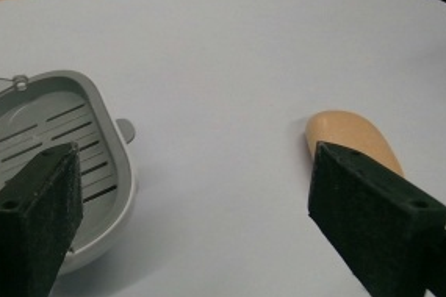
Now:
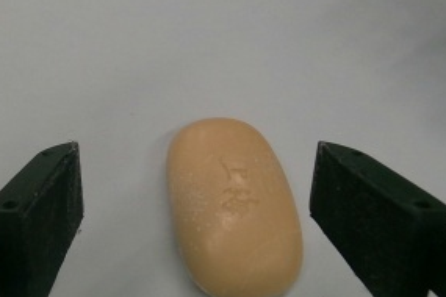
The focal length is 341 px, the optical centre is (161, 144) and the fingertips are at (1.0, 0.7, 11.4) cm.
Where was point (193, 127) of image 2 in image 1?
[320, 115]
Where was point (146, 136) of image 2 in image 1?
[280, 122]
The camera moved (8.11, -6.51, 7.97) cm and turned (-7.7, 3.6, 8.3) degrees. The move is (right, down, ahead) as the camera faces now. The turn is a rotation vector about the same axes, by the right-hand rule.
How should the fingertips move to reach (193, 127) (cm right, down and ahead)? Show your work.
Same point in image 1: (320, 115)
Lens distortion: small
Corrected for the turn = (320, 115) rotated by (7.7, -3.6, -8.3) degrees = (289, 48)
Parallax in x = 289 - 193 = 96 px
Pixels from centre = 289 - 161 = 128 px
Depth = (focal length × move right - pixels from centre × move ahead) / parallax = (341 × 8.11 - 128 × 7.97) / 96 = (2765.51 - 1020.16) / 96 = 1745.35 / 96 = 18.2 cm
Right of the camera = (x - centre x) × depth / focal length = (193 - 161) × 18.2 / 341 = 1.7 cm
Down from the camera = (y - centre y) × depth / focal length = (127 - 144) × 18.2 / 341 = -0.9 cm
Offset = (right, down, depth) - fingertips = (1.7, -0.9, 18.2) - (1.0, 0.7, 11.4) = (0.7, -1.6, 6.8) cm
Between the fingers? no
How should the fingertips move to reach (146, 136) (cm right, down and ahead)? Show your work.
Same point in image 1: (280, 122)
Lens distortion: small
Corrected for the turn = (280, 122) rotated by (7.7, -3.6, -8.3) degrees = (251, 61)
Parallax in x = 251 - 146 = 105 px
Pixels from centre = 251 - 161 = 90 px
Depth = (focal length × move right - pixels from centre × move ahead) / parallax = (341 × 8.11 - 90 × 7.97) / 105 = (2765.51 - 717.3) / 105 = 2048.21 / 105 = 19.5 cm
Right of the camera = (x - centre x) × depth / focal length = (146 - 161) × 19.5 / 341 = -0.9 cm
Down from the camera = (y - centre y) × depth / focal length = (136 - 144) × 19.5 / 341 = -0.5 cm
Offset = (right, down, depth) - fingertips = (-0.9, -0.5, 19.5) - (1.0, 0.7, 11.4) = (-1.9, -1.2, 8.1) cm
Between the fingers? no
